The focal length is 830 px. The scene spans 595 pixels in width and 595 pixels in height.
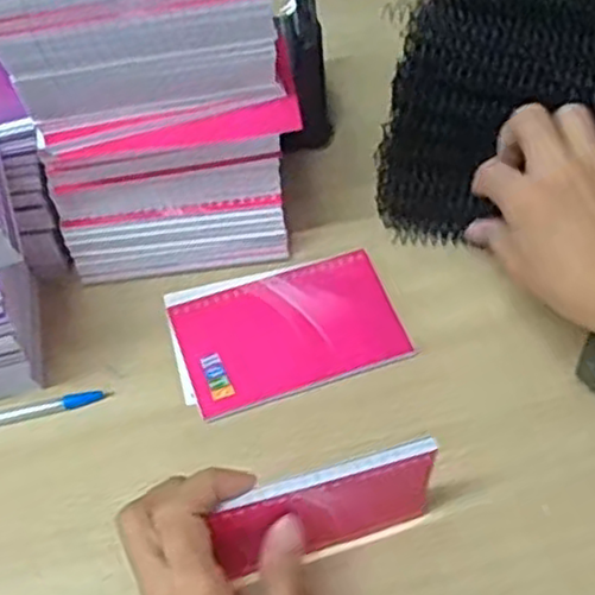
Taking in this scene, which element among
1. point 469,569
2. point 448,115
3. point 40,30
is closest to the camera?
point 40,30

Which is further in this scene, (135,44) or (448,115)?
(448,115)

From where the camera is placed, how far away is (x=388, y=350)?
489 millimetres

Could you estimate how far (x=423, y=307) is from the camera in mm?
513

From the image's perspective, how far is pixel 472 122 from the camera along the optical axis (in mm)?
531

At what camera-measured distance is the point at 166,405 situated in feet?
1.551

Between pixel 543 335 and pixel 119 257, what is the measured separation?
262 mm

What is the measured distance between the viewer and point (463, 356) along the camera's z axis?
1.612 feet

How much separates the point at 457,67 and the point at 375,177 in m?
0.086

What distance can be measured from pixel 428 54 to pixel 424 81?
0.055 ft

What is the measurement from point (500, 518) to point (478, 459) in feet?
0.113

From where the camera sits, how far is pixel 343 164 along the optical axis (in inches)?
22.52

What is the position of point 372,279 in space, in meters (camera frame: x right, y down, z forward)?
(0.046, -0.011, 0.518)

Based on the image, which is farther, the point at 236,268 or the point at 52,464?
the point at 236,268

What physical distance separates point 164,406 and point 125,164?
14.0cm

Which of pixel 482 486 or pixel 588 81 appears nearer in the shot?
pixel 482 486

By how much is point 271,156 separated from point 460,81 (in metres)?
0.140

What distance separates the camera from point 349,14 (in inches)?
27.96

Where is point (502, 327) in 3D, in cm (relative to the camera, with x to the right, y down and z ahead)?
(12.3, 1.8, 49.8)

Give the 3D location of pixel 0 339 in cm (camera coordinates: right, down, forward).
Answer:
(-15.4, 2.2, 42.6)

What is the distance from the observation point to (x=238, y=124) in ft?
1.519

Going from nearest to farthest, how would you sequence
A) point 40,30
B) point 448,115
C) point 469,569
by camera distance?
1. point 40,30
2. point 469,569
3. point 448,115

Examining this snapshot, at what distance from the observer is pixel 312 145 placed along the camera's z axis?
0.578m
